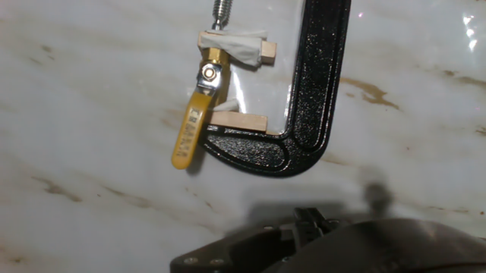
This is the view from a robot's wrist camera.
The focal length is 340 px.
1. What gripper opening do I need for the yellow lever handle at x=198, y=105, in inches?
0.6 inches
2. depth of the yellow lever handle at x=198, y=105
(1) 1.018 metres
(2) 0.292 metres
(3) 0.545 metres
2
